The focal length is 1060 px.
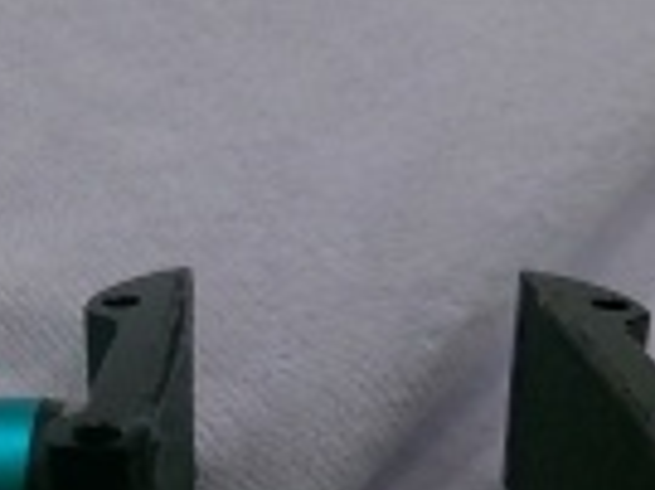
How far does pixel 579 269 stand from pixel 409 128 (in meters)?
0.028

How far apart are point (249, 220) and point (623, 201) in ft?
0.160

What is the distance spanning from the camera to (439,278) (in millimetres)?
117

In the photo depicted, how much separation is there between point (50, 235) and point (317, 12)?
0.060 meters

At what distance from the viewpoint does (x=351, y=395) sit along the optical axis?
0.103 meters

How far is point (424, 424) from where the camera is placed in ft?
0.354

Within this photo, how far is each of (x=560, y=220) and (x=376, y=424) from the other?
0.041m

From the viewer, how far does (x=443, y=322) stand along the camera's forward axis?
11.3 cm

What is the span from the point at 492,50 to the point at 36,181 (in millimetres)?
69

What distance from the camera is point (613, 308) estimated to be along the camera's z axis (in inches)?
3.81

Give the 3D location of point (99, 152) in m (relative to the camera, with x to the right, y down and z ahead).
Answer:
(-0.028, -0.011, 0.126)

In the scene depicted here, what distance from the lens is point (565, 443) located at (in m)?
0.090

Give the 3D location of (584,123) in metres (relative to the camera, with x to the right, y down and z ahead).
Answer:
(0.034, -0.016, 0.143)

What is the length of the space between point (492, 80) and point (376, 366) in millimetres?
57

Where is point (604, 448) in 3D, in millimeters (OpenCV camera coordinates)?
(21, 16, 82)

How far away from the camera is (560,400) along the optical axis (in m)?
0.091

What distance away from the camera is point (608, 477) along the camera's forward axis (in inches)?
3.19

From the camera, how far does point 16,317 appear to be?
0.104 meters
